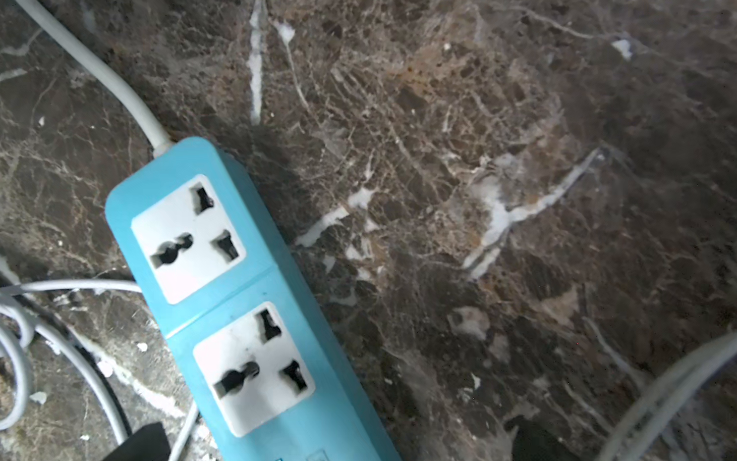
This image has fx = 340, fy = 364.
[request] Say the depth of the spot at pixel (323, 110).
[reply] 6.0 inches
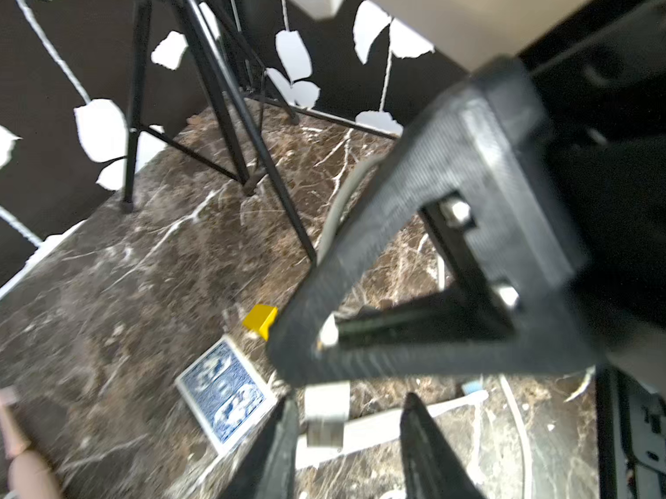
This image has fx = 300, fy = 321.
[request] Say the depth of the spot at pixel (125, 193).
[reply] 17.1 inches
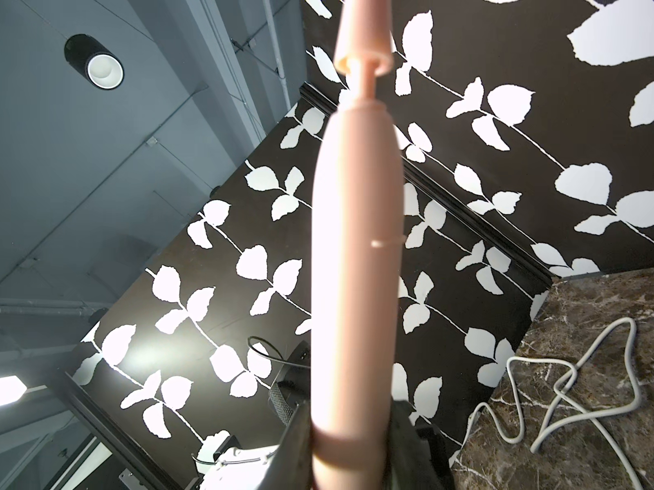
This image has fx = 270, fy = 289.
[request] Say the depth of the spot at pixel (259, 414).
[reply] 28.2 inches
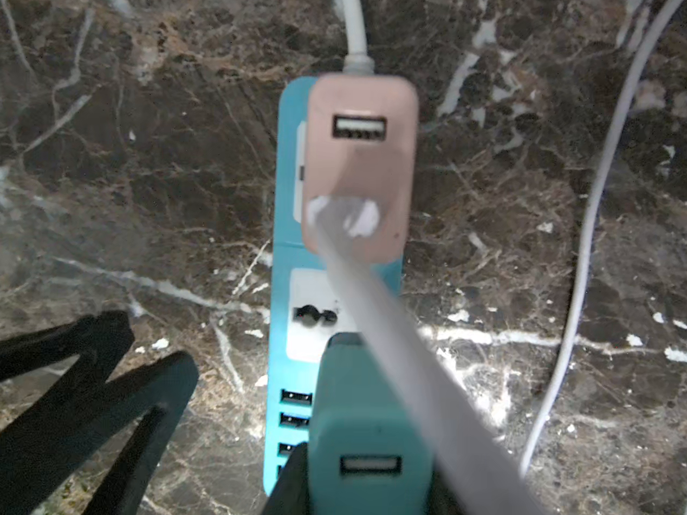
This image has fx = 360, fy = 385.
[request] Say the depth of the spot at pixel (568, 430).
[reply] 6.3 inches
